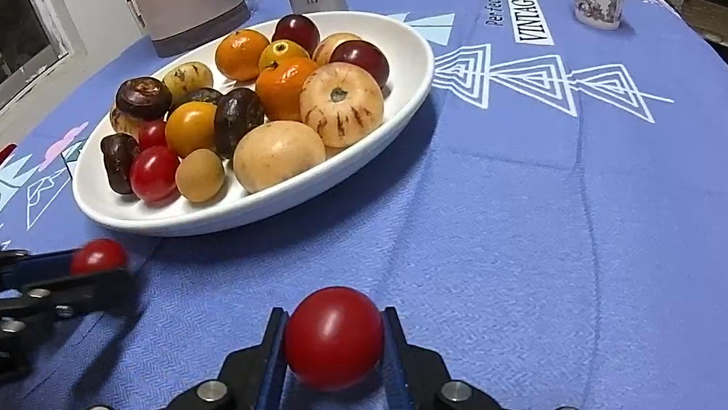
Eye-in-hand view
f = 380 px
Tell me how far it is between the white plate at (407,51) and the small red tomato at (332,339).
approximately 20.5 centimetres
How wide does the small red tomato at (332,339) measure?
approximately 3.0 centimetres
Is the small red tomato at (332,339) nearer the camera than the white plate at (407,51), or is it the reverse?
the small red tomato
